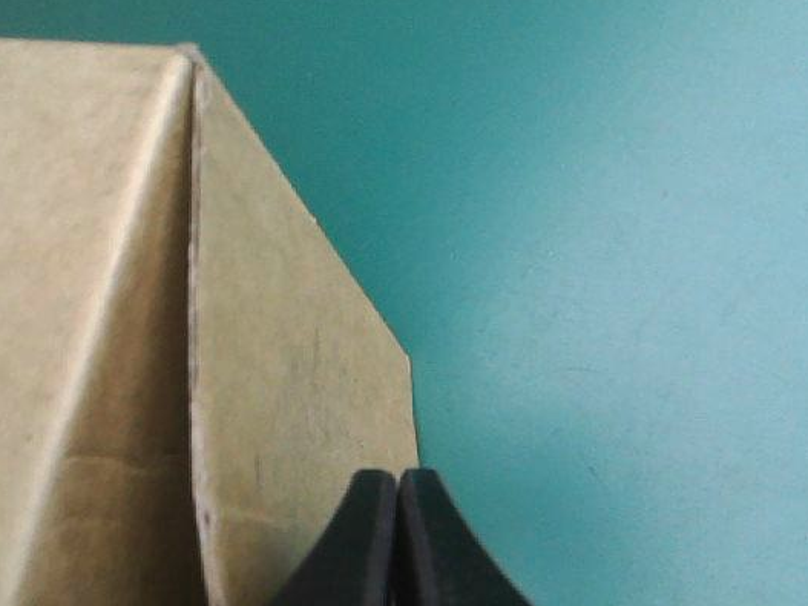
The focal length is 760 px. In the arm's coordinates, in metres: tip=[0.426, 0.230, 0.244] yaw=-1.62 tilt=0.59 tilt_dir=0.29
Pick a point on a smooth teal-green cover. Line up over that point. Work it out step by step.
Smooth teal-green cover: at (600, 203)
Spot straight below the gripper: (478, 496)
Offset right in the picture ≈ 0.044 m
Offset up in the picture ≈ 0.104 m
Picture right, in the arm's axes = (cos(yaw), sin(yaw)) = (cos(-1.62), sin(-1.62)) = (-0.049, -0.999)
Picture up, in the arm's axes = (-sin(yaw), cos(yaw)) = (0.999, -0.049)
Move = offset right * picture right + offset up * picture up = 0.044 * (-0.049, -0.999) + 0.104 * (0.999, -0.049) = (0.102, -0.049) m
Goal = tip + move = (0.426, 0.230) + (0.102, -0.049) = (0.528, 0.181) m
Length of the move = sqrt(0.102^2 + (-0.049)^2) = 0.113 m
Lined up before the move (within 0.02 m)? 0.113 >= 0.02, so no
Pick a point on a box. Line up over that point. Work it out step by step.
Box: at (151, 287)
Spot straight below the gripper: (478, 496)
Offset right in the picture ≈ -0.027 m
Offset up in the picture ≈ 0.032 m
Picture right, in the arm's axes = (cos(yaw), sin(yaw)) = (cos(-1.62), sin(-1.62)) = (-0.049, -0.999)
Picture up, in the arm's axes = (-sin(yaw), cos(yaw)) = (0.999, -0.049)
Move = offset right * picture right + offset up * picture up = -0.027 * (-0.049, -0.999) + 0.032 * (0.999, -0.049) = (0.033, 0.025) m
Goal = tip + move = (0.426, 0.230) + (0.033, 0.025) = (0.459, 0.255) m
Length of the move = sqrt(0.033^2 + 0.025^2) = 0.041 m
Lined up before the move (within 0.02 m)? 0.041 >= 0.02, so no
